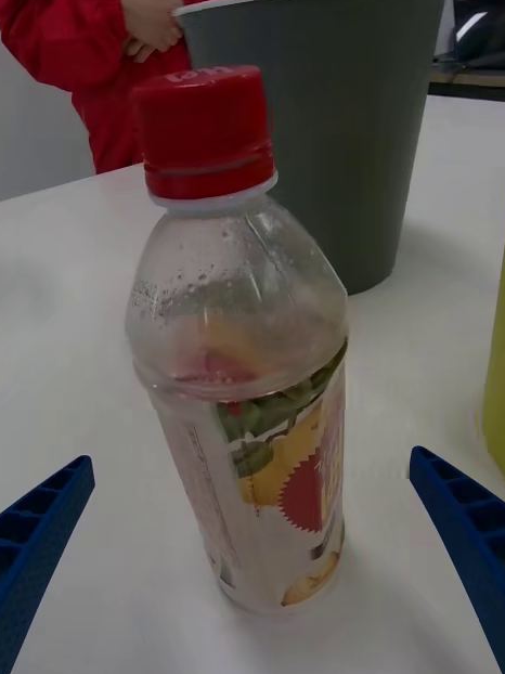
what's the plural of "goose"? geese
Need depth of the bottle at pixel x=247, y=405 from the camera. 10.8cm.
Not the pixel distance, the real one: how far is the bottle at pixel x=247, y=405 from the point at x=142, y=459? 18.5cm.
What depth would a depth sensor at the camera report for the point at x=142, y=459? 26.8cm.
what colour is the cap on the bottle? red
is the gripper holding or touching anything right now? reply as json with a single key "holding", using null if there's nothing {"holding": null}
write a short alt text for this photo plastic drink bottle on a white table between blue gripper fingers
